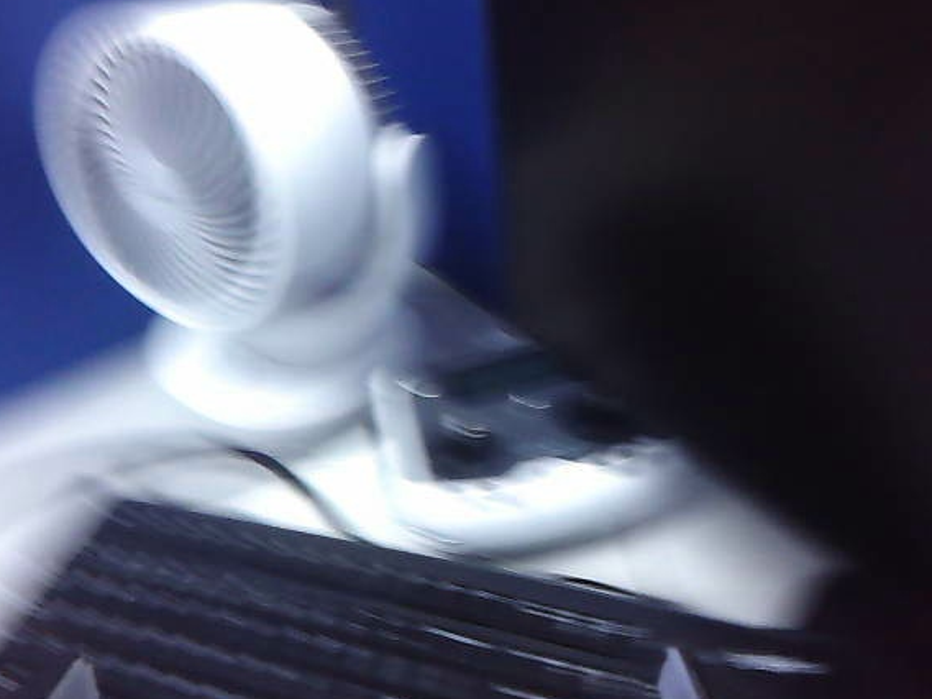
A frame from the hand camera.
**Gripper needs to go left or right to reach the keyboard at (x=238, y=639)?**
left

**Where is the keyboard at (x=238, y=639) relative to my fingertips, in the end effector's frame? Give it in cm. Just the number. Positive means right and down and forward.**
[-10.5, 24.6, 19.6]

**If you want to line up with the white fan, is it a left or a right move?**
left

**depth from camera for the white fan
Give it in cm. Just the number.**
41.8

